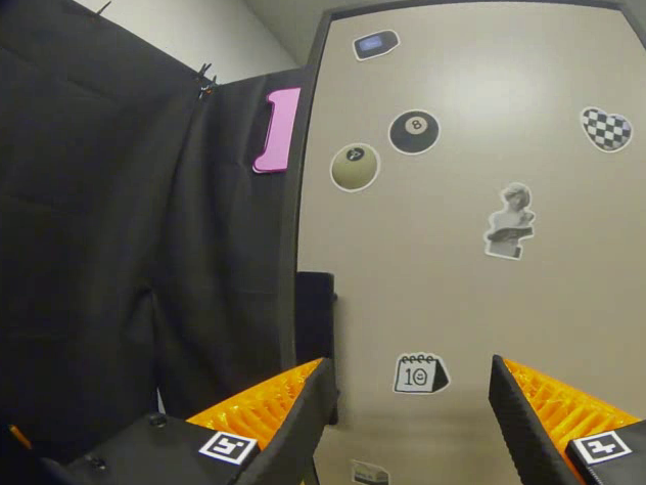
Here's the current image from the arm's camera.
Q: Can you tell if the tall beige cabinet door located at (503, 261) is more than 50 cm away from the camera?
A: Nope.
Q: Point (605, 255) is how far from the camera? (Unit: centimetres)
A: 16.9 cm.
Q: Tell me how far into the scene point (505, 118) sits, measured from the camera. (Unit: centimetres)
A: 21.6 cm.
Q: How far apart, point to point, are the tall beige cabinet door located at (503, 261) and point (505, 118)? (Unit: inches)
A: 5.3 in.
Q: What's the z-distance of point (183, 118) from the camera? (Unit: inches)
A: 41.5 in.
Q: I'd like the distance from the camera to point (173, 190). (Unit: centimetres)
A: 93.5 cm.
